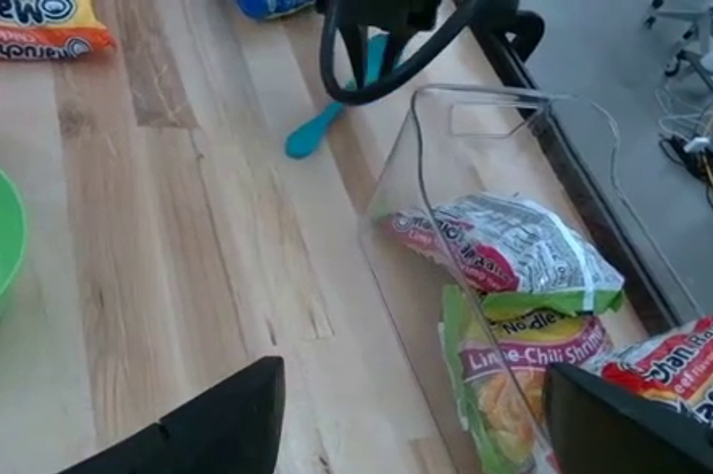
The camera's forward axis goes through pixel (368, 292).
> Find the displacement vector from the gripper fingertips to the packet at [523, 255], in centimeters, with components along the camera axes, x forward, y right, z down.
(18.4, 7.7, -4.0)
